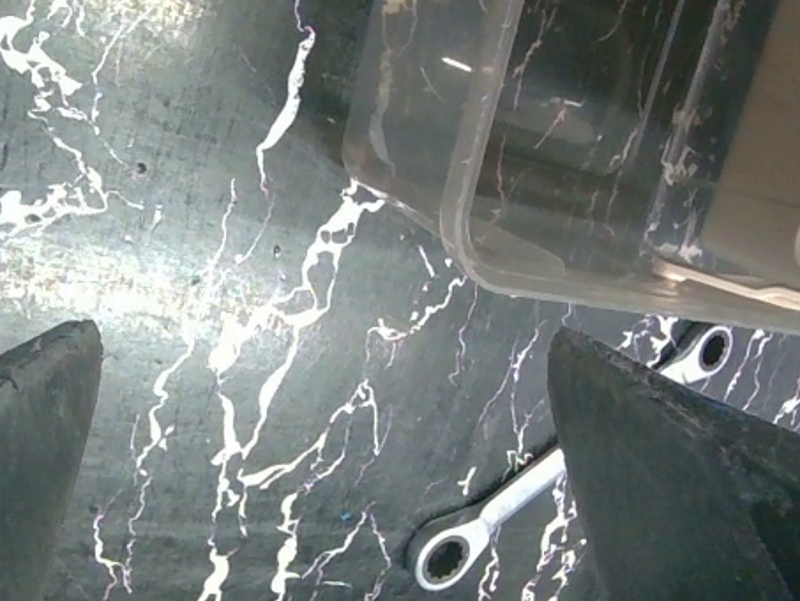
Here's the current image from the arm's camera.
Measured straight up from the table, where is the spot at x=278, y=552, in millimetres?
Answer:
0mm
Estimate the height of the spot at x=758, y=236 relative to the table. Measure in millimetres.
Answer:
45mm
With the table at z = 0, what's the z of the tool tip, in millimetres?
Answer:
149mm
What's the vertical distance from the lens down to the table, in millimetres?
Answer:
273mm
